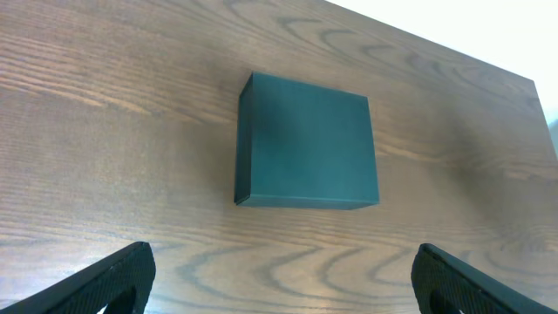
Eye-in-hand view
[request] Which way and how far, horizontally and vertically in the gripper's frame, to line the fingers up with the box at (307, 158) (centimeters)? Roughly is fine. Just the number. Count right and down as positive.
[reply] (4, 10)
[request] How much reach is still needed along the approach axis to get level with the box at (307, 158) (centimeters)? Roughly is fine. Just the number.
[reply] 28
